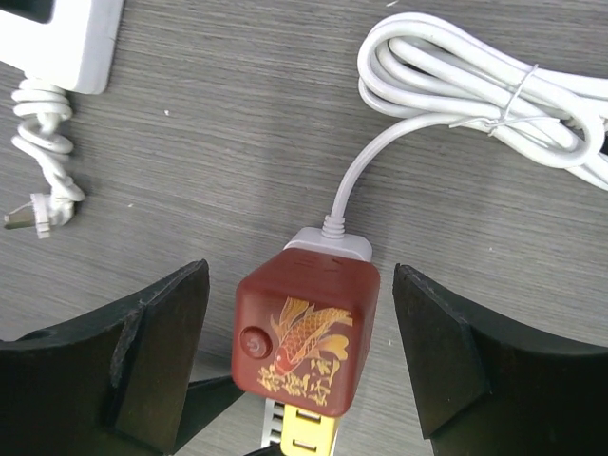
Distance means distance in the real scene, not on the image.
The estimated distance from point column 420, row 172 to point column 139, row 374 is 6.9 inches.
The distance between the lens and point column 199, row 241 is 10.2 inches.
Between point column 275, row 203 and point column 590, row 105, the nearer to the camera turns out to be point column 590, row 105.
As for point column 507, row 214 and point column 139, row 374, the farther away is point column 507, row 214.
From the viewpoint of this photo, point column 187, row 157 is 9.7 inches away.
